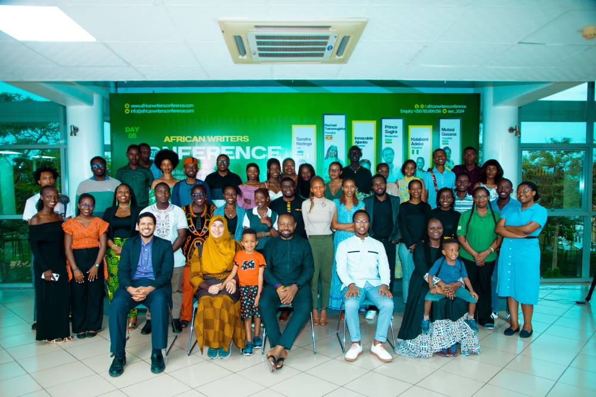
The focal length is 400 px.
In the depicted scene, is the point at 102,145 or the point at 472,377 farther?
the point at 102,145

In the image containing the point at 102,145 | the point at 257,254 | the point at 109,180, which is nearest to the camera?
the point at 257,254

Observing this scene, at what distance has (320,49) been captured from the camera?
12.1 ft

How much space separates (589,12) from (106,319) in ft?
19.4

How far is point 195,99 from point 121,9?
4088 millimetres

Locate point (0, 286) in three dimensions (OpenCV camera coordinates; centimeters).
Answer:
(-520, 154, 690)

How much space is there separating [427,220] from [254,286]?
2.14 m

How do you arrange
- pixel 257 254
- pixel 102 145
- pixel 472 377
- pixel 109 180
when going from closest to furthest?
pixel 472 377 < pixel 257 254 < pixel 109 180 < pixel 102 145

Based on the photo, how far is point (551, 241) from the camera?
7160 mm

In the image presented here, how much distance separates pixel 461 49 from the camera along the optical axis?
389 centimetres

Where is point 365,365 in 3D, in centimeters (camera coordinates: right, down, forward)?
(61, 150, 356)

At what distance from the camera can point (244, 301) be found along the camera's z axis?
3898 mm

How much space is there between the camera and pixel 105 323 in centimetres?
483

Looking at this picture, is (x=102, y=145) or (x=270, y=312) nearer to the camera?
(x=270, y=312)

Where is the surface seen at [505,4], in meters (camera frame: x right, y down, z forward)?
(1.53, -1.44, 2.92)

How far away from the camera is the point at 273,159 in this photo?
5.68 meters

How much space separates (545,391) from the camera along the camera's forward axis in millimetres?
3088

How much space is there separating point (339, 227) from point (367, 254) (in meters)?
0.62

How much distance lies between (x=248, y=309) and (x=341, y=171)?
2.39 m

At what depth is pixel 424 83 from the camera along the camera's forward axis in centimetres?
782

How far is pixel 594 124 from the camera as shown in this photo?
702cm

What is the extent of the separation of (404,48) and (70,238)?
13.0 feet

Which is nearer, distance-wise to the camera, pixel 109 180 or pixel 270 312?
pixel 270 312
